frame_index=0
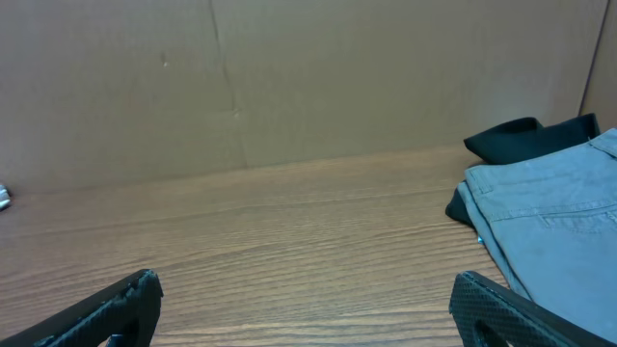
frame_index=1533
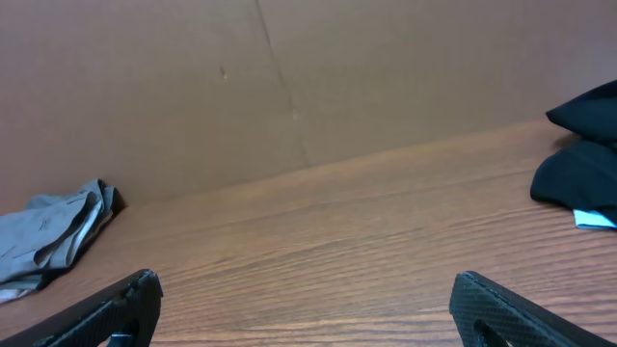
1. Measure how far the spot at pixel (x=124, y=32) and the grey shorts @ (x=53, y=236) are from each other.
around 39.0 cm
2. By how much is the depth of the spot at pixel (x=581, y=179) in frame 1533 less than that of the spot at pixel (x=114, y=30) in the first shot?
17.2 cm
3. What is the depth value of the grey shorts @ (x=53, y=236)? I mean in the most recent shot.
around 55.8 cm
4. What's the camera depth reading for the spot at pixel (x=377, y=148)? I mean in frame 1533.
around 61.7 cm
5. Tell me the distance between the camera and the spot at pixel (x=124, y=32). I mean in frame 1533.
around 55.8 cm
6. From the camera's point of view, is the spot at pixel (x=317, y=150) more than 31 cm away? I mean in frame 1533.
yes
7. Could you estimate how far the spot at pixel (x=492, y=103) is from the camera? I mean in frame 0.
around 59.8 cm
